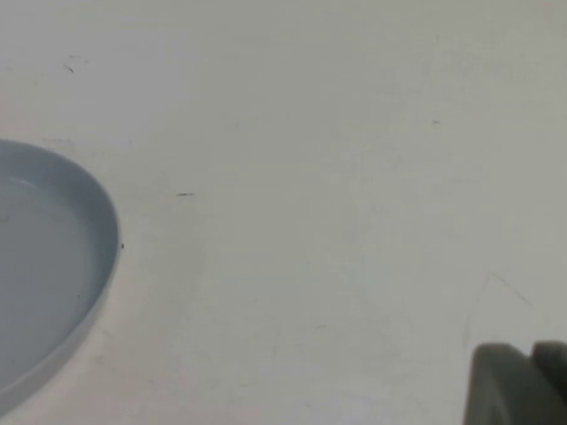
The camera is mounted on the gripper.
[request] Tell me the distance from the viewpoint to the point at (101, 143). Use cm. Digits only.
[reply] 39.4
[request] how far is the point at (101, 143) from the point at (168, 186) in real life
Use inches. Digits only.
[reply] 2.1
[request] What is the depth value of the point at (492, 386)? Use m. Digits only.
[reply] 0.108
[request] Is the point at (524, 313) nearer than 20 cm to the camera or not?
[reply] no
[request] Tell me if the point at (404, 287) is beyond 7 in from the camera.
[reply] yes
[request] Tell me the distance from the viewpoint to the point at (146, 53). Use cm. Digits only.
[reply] 46.9
